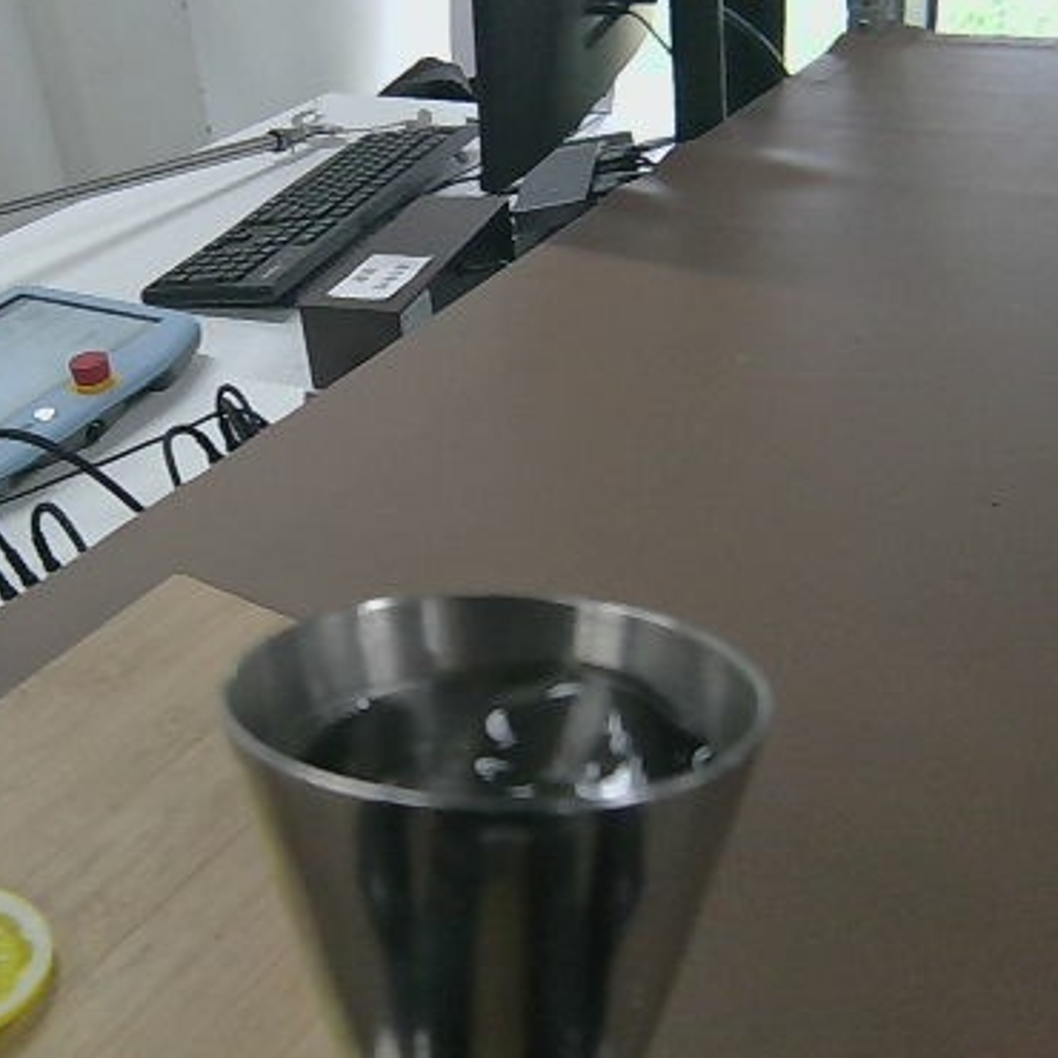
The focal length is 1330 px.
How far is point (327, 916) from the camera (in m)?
0.110
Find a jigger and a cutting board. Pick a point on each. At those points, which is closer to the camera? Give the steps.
Jigger: at (493, 867), depth ≈ 10.0 cm
Cutting board: at (92, 796), depth ≈ 45.4 cm
Compare the depths: 10.0 < 45.4
Answer: jigger
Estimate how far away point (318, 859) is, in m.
0.106
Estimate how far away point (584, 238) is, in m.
0.890
